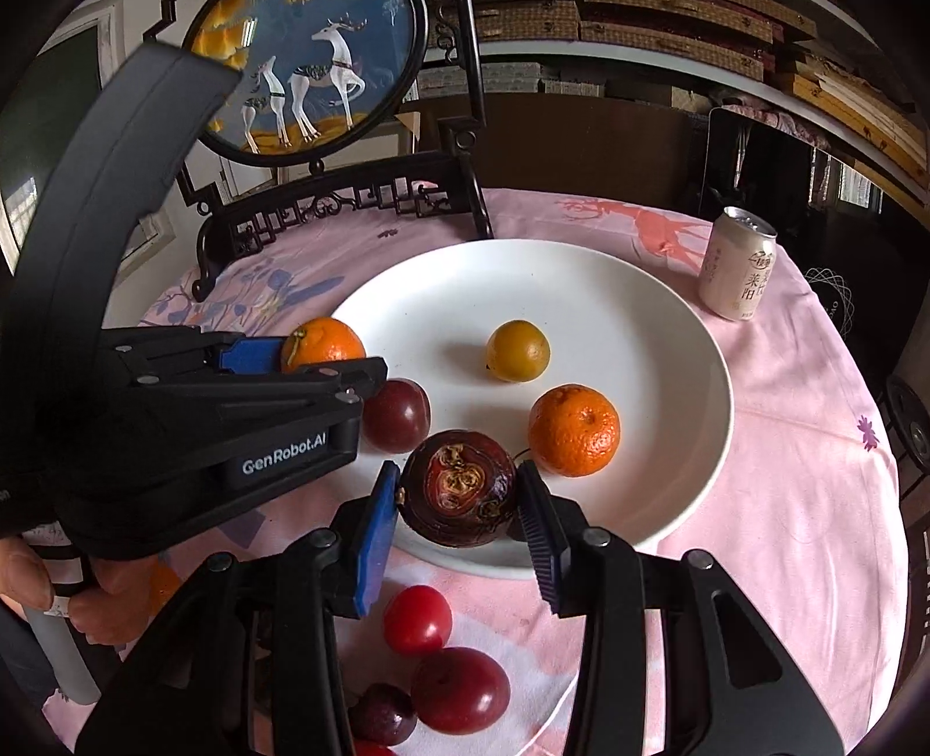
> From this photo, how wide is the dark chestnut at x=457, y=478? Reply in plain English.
roughly 34 millimetres
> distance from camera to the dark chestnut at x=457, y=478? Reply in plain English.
The dark chestnut at x=457, y=478 sits about 107 millimetres away.
